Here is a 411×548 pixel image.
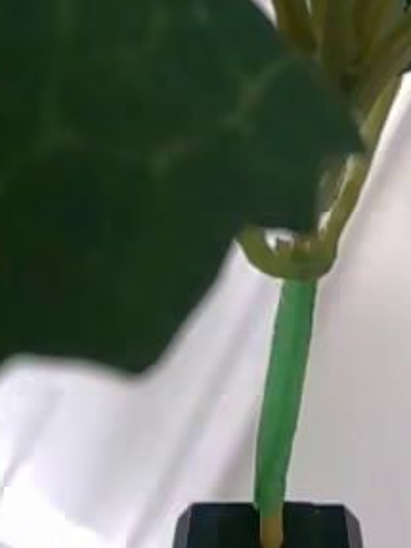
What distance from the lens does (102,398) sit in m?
0.31

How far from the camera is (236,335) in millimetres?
310

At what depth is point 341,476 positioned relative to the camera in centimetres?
31.7

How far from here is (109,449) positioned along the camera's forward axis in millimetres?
316

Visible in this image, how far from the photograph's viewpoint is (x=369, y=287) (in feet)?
1.01

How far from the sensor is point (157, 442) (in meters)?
0.32

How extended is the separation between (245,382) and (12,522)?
0.11 metres

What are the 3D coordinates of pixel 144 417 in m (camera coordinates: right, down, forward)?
(-0.024, 0.056, 0.315)

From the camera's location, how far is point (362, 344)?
312 mm

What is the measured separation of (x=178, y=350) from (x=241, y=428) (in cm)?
4.1

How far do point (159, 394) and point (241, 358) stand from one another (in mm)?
36

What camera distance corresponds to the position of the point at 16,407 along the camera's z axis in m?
0.32

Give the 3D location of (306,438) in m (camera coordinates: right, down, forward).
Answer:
(0.042, 0.066, 0.316)

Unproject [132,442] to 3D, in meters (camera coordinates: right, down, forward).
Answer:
(-0.028, 0.065, 0.316)

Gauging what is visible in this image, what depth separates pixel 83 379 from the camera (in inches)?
12.39
